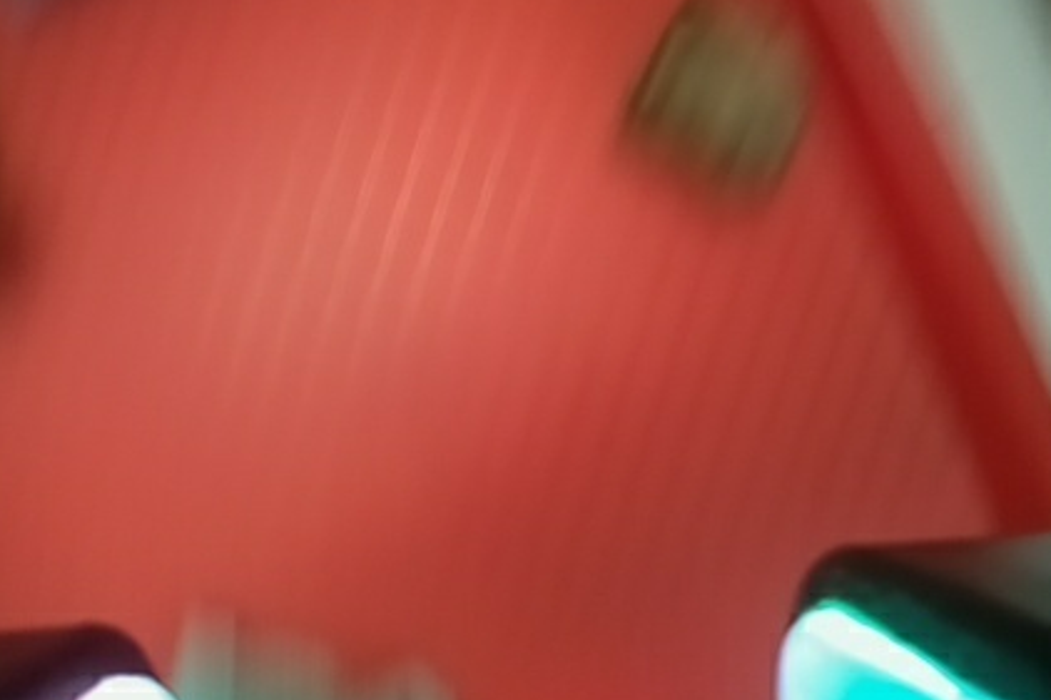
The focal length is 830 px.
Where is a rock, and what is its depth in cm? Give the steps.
Pixel: (718, 88)
Edge pixels: (686, 171), (772, 14)
Size in the image = √((772 − 686)² + (171 − 14)²) = 179 px
Real size ≈ 3.9 cm
Depth = focal length × real size ÷ size in the image = 830 × 3.9 ÷ 179 = 18.1 cm
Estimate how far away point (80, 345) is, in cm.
18.6
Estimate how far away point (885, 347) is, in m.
0.185
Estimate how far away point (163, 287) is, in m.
0.186
